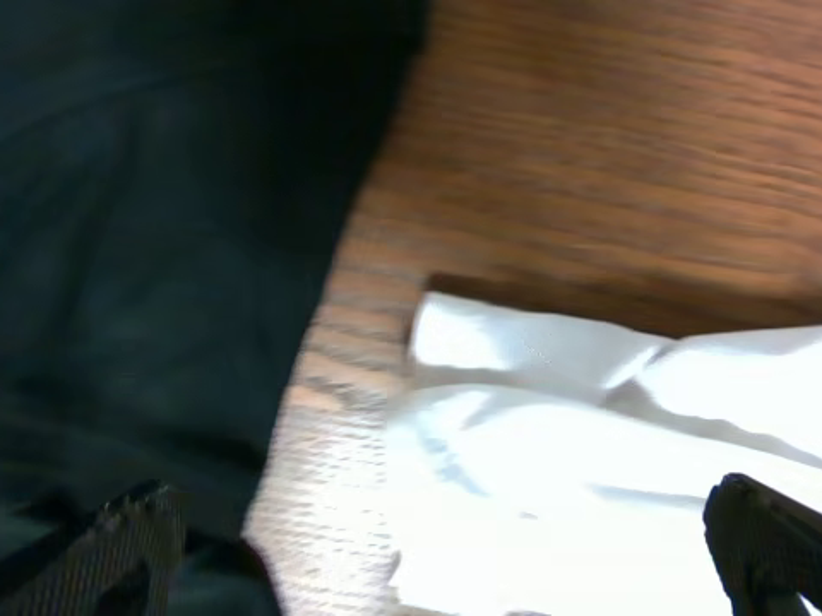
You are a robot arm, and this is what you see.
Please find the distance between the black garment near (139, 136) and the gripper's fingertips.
Around 151 millimeters
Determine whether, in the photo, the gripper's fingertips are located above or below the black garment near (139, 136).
Below
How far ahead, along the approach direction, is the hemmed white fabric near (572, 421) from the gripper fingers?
Around 77 millimeters
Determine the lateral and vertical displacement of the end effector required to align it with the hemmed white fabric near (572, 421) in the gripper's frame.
42 millimeters to the right, then 42 millimeters down
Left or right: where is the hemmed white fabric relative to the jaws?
Right
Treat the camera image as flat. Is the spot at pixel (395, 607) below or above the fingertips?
Below
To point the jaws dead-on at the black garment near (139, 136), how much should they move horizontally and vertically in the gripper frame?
96 millimeters to the left, then 45 millimeters up
